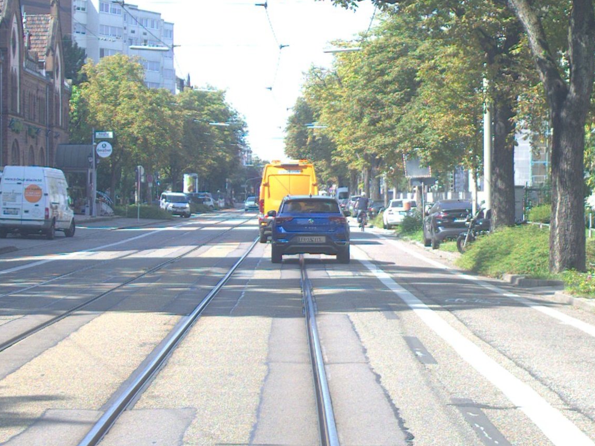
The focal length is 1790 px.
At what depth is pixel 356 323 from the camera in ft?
68.2

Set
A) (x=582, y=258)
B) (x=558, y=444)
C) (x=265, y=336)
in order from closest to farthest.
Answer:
(x=558, y=444), (x=265, y=336), (x=582, y=258)

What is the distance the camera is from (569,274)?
107 ft

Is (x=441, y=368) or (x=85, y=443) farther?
(x=441, y=368)

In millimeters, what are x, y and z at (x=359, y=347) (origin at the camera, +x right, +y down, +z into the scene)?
(620, 1227, 17779)

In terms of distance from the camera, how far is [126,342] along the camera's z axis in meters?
17.9

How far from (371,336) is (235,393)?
5903 mm

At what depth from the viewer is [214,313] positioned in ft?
75.4

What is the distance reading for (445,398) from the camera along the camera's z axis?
13200mm

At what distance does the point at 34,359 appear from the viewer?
16.1 metres

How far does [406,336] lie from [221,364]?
3931 mm

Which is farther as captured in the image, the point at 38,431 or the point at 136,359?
the point at 136,359

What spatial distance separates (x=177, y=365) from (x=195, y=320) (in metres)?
5.80

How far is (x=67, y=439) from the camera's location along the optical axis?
35.7 feet

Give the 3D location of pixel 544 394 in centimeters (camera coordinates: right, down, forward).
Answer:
(189, 131, 1372)

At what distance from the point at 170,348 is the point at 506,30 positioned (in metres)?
27.5

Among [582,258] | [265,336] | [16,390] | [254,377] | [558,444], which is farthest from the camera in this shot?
[582,258]

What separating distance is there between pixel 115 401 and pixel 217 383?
148 cm

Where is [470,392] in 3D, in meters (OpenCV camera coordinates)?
(1.33, 1.30, 13.77)

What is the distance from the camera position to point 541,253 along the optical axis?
35.6 metres

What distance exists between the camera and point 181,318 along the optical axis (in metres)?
21.5

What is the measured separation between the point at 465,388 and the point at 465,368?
153 cm
